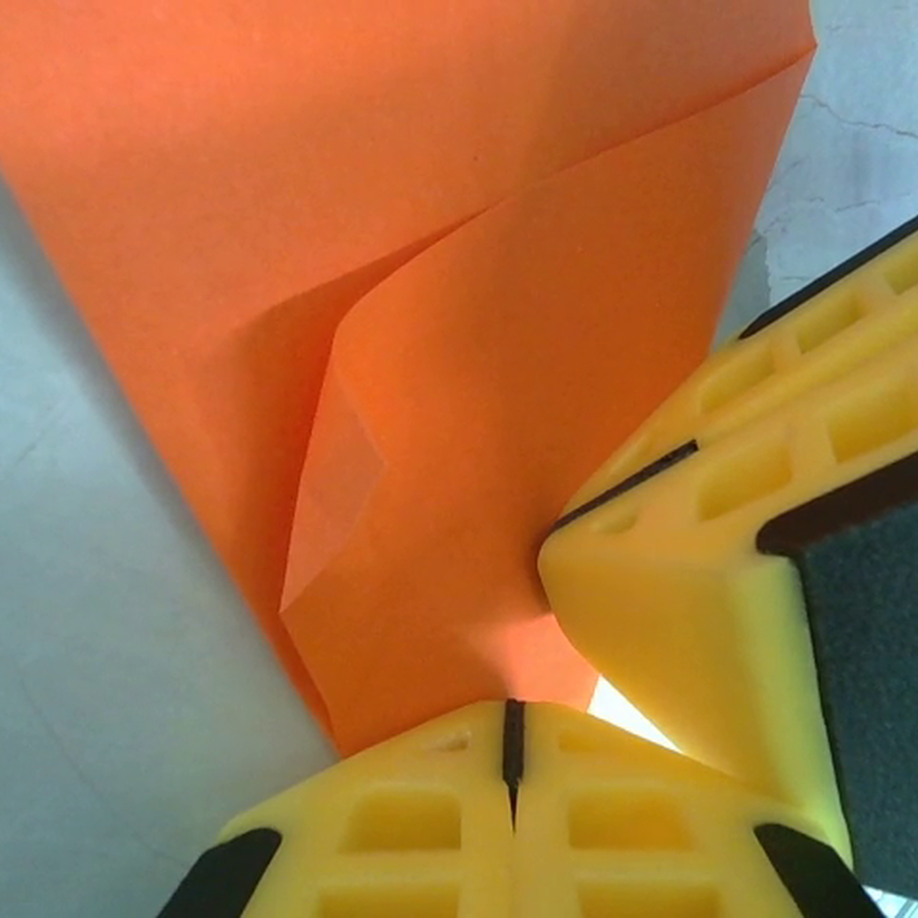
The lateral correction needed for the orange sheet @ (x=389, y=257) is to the left.
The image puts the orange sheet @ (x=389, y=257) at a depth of seven centimetres.
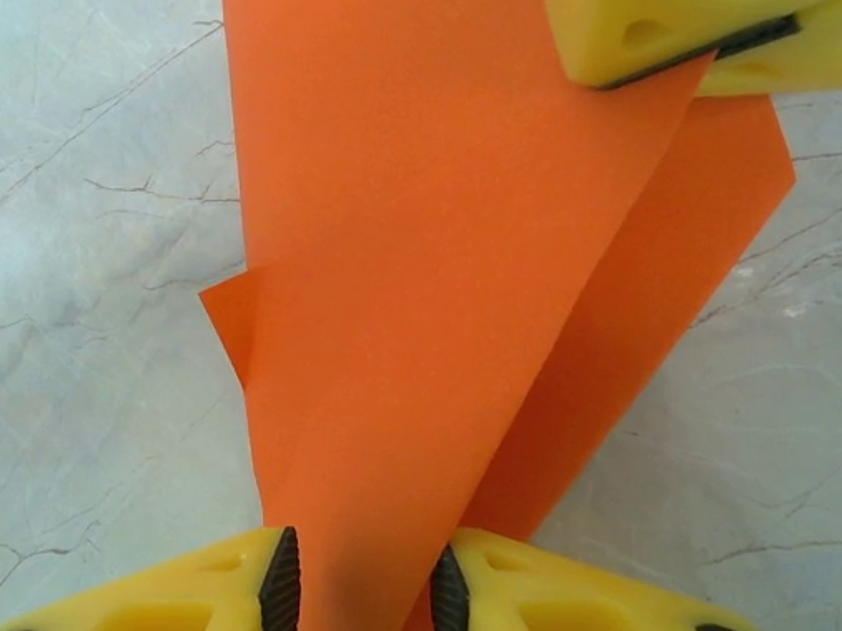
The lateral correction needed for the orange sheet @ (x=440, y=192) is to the right.
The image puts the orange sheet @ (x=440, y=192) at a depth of nine centimetres.
